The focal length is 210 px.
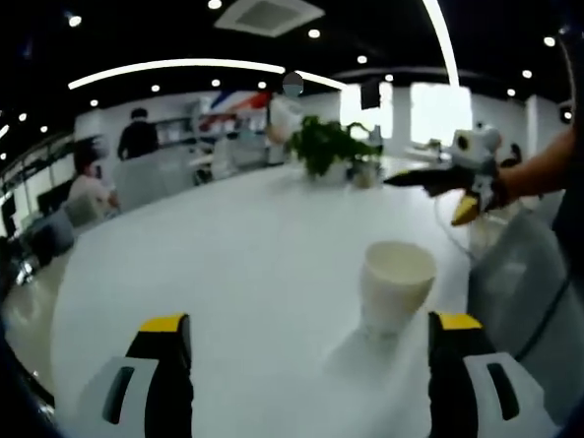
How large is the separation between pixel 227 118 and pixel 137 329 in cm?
583.9

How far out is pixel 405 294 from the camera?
5.74 inches

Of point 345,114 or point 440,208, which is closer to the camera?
point 440,208

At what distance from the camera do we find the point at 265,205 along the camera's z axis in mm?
692

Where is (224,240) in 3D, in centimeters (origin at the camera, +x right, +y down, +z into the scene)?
(-16.3, 5.1, 48.2)

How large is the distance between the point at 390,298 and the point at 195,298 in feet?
0.948

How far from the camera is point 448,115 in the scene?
352.9cm

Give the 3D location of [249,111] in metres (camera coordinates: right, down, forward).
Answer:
(-1.259, -3.121, 5.461)

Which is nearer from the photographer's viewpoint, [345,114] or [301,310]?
[301,310]

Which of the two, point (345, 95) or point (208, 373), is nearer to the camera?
point (208, 373)

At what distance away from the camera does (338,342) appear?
0.217 meters

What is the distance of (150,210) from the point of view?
0.790 meters

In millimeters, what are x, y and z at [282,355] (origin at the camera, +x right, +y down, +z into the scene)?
(-13, 157, 205)

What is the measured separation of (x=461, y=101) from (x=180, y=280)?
579.9 centimetres

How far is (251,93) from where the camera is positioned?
17.508 ft

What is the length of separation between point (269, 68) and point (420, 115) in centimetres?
378.4

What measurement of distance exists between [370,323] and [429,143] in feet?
14.521

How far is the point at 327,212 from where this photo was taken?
0.606 m

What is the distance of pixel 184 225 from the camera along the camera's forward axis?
583 millimetres

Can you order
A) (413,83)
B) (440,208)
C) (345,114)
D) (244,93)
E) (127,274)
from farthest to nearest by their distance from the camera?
1. (345,114)
2. (244,93)
3. (413,83)
4. (440,208)
5. (127,274)

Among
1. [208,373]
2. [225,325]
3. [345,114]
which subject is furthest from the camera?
[345,114]

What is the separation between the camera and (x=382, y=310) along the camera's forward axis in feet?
0.533

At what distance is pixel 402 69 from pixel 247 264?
511.5 cm
